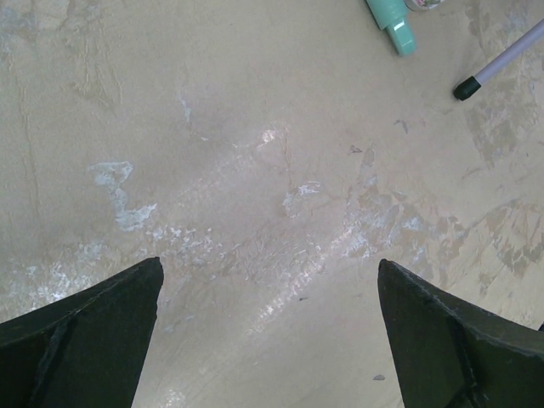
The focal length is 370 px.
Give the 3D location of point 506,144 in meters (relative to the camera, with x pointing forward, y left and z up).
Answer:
(0.456, -0.304, 0.078)

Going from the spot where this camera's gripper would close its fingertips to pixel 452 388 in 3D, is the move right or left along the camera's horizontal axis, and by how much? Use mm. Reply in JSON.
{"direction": "right", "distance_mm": 42}

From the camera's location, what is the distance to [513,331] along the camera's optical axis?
0.243 feet

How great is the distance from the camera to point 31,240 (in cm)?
27.3

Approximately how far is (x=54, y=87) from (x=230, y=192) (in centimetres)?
15.6

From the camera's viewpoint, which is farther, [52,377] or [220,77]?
[220,77]

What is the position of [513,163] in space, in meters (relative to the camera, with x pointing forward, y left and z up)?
(0.459, -0.316, 0.053)

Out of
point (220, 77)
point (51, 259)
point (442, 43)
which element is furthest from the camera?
point (442, 43)

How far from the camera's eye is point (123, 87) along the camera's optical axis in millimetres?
300

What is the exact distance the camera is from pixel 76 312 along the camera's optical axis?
9.0 cm

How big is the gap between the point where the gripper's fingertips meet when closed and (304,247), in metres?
0.204

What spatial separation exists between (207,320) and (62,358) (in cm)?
24.0

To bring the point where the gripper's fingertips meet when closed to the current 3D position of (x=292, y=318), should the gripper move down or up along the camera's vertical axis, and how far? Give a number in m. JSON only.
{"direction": "down", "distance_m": 0.082}

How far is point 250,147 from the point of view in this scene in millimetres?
335

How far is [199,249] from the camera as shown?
12.37 inches

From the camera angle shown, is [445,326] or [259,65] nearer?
[445,326]

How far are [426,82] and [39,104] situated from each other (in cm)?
38.2

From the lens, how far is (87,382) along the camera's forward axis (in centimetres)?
9.2

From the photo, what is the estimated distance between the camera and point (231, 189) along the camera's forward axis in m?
0.327

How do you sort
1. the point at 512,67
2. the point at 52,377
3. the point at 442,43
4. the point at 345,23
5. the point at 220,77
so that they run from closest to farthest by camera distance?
1. the point at 52,377
2. the point at 220,77
3. the point at 345,23
4. the point at 442,43
5. the point at 512,67

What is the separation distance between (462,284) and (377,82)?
0.831ft

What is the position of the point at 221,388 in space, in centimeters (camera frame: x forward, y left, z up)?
(31.5, 4.3, -15.9)

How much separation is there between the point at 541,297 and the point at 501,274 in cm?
8.7

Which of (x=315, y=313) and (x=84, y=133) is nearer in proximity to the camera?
(x=84, y=133)

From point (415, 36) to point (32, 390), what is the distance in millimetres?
459

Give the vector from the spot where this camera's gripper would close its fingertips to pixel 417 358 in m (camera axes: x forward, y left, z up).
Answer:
(-0.047, -0.042, -0.018)

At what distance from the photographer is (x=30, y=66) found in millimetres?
279
